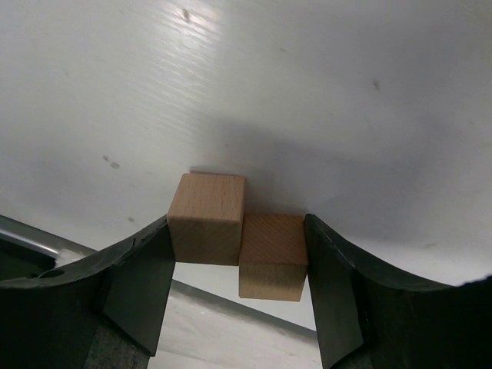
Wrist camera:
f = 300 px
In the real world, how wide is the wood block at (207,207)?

About 31 mm

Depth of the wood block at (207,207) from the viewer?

About 127 mm

